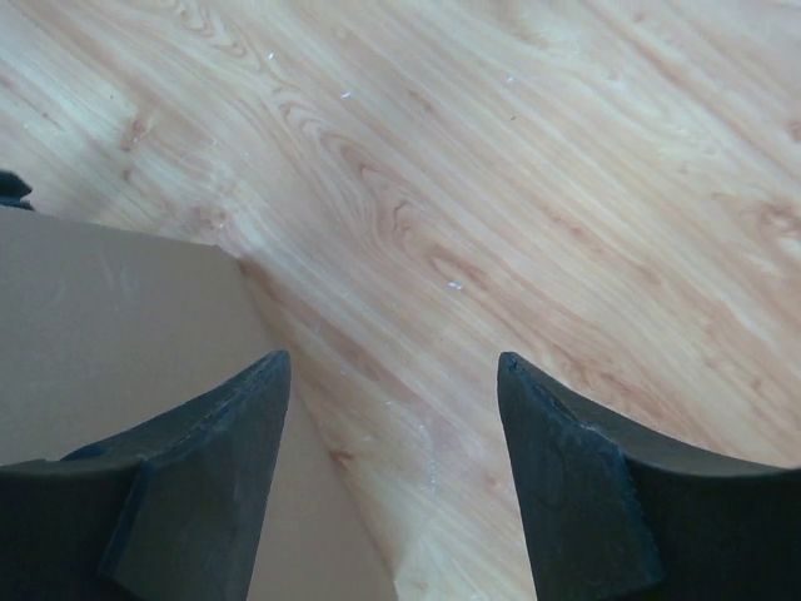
1. Which way is the plain brown cardboard mailer box seen at (123, 324) from the gripper, left or right?
left
2. How far away along the pointing direction is the plain brown cardboard mailer box seen at (123, 324) from the gripper fingertips? Answer in centimeters. Roughly is fine.
3
